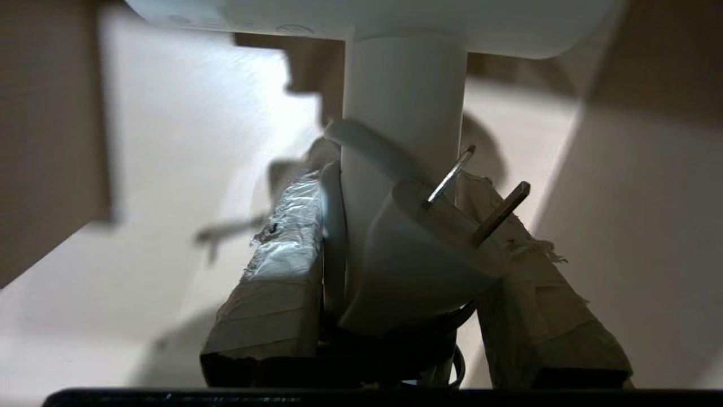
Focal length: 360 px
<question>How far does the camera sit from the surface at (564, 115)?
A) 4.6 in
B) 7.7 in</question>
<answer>B) 7.7 in</answer>
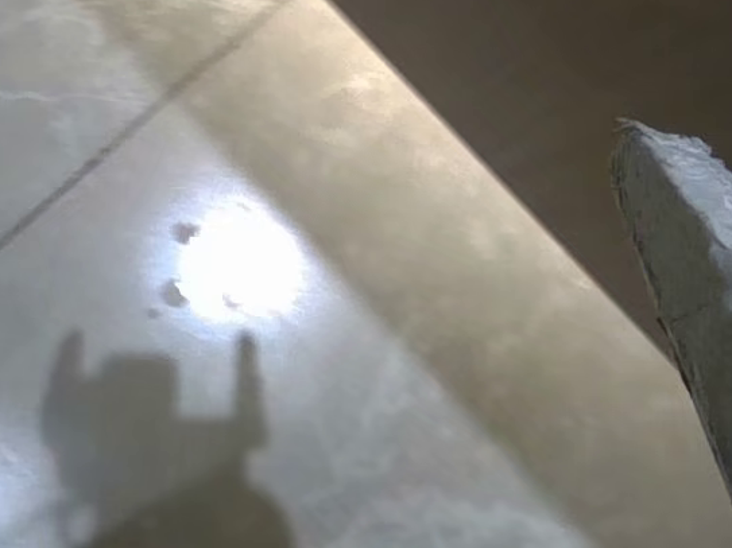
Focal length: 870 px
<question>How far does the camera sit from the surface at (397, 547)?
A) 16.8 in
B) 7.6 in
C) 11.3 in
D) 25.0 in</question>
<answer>D) 25.0 in</answer>
